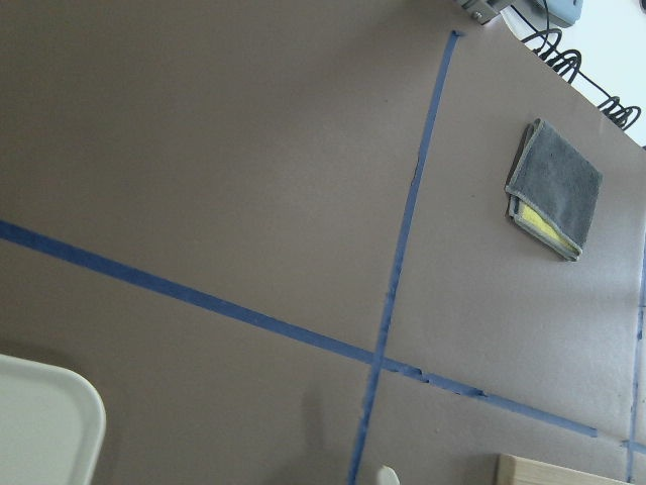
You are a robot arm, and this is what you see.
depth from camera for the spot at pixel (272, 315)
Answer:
353 mm.
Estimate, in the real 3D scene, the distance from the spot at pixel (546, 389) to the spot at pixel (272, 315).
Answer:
331 mm.
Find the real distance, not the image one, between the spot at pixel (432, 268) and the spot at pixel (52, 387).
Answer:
315 mm.
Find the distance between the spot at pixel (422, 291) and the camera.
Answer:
430 mm.
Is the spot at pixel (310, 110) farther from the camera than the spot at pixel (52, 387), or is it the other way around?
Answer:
The spot at pixel (310, 110).
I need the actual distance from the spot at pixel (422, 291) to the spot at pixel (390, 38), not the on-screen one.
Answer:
239 mm.
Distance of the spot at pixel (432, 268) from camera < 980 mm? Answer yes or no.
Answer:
Yes.
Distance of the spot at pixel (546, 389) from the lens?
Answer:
502 mm.
